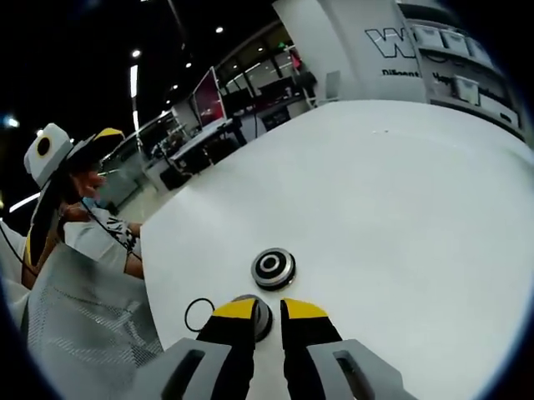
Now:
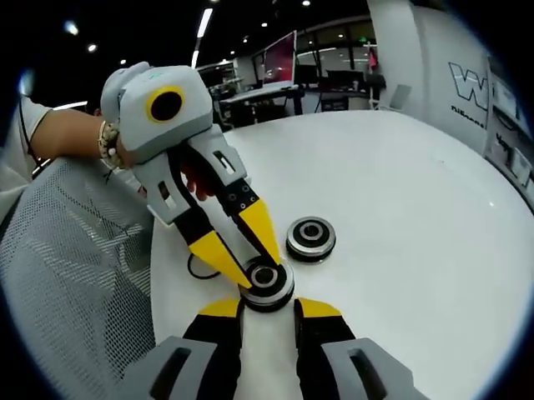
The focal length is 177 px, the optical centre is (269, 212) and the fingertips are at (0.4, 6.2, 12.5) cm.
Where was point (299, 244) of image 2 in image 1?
[263, 278]
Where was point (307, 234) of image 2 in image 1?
[267, 267]
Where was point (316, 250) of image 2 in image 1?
[279, 277]
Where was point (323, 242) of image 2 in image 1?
[283, 269]
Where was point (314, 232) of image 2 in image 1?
[272, 263]
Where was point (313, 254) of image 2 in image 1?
[278, 282]
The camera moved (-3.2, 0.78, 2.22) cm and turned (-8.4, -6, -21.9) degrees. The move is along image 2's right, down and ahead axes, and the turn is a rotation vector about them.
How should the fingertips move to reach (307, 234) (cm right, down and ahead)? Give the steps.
Match in image 1: (267, 267)
Lens distortion: small
With the camera's turn undone = (267, 267) rotated by (8.4, 6, 21.9) degrees = (270, 239)
Shift in x = 270 − 307 = -37 px
Pixels from centre = 270 − 269 = 1 px
Depth = (focal length × move right − pixels from centre × move ahead) / shift = (177 × (-3.2) − 1 × 2.22) / (-37) = (-566.4 − 2.22) / (-37) = -568.62 / (-37) = 15.4 cm
Right of the camera = (x − centre x) × depth / focal length = (307 − 269) × 15.4 / 177 = 3.3 cm
Down from the camera = (y − centre y) × depth / focal length = (234 − 212) × 15.4 / 177 = 1.9 cm
Offset = (right, down, depth) − fingertips = (3.3, 1.9, 15.4) − (0.4, 6.2, 12.5) = (2.9, -4.3, 2.9) cm
Would closing now pinch that exact spot? no
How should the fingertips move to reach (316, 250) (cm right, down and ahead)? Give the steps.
Match in image 1: (279, 277)
Lens distortion: too large to triangulate
Depth by eye ≈ 13.4 cm
Right of the camera ≈ 3.7 cm
Down from the camera ≈ 3.0 cm
Offset = (right, down, depth) − fingertips = (3.7, 3.0, 13.4) − (0.4, 6.2, 12.5) = (3.3, -3.2, 0.9) cm
Would closing now pinch that exact spot? no
